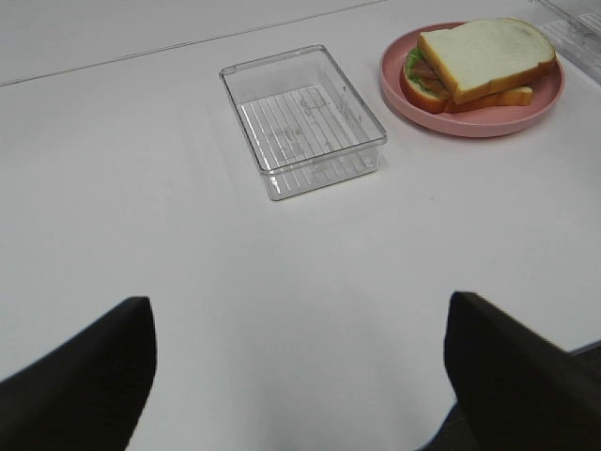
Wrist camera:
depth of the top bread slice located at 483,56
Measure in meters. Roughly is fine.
0.53 m.
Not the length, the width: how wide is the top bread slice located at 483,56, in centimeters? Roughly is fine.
14 cm.
